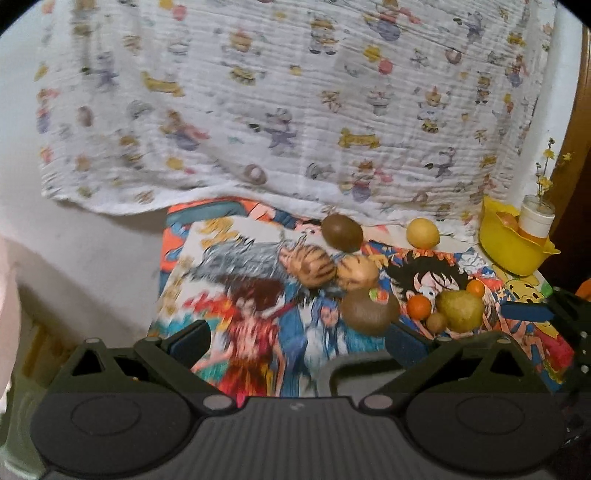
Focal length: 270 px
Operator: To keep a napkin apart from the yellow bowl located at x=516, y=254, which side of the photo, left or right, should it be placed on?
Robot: Left.
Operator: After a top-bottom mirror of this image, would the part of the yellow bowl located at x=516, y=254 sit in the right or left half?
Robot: Right.
